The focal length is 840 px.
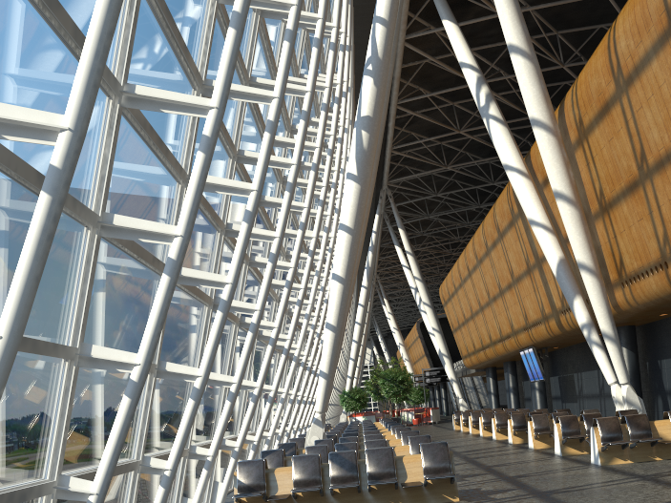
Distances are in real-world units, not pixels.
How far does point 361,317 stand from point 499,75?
53.6ft

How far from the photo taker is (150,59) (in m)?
8.43

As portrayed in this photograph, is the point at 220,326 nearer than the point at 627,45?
Yes

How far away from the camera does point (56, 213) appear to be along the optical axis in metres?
4.51

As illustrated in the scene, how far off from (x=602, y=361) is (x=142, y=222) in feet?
52.6

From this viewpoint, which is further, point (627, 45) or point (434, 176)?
point (434, 176)

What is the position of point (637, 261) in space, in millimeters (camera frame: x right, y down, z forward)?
(6346, 190, 17625)

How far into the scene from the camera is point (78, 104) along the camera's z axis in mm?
4580

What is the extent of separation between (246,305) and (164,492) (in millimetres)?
3748

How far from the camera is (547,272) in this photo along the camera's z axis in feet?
81.2

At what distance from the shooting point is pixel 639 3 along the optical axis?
14479 millimetres

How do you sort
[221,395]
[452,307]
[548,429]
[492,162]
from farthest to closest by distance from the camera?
[492,162]
[452,307]
[548,429]
[221,395]

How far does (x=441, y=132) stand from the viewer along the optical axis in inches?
2023

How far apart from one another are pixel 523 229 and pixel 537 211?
3756 mm

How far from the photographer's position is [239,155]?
1293 cm

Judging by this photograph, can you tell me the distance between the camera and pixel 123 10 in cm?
754

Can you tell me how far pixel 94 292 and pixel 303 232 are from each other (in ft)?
26.5

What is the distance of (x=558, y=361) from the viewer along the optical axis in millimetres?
33042

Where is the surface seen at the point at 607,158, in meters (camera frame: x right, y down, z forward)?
(5.62, -1.89, 17.62)

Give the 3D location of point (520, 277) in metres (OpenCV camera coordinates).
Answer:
(6.21, 0.85, 28.17)

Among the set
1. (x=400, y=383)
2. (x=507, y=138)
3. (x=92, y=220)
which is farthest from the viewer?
(x=400, y=383)

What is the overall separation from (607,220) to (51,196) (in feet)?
52.5

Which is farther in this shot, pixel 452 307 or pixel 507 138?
pixel 452 307
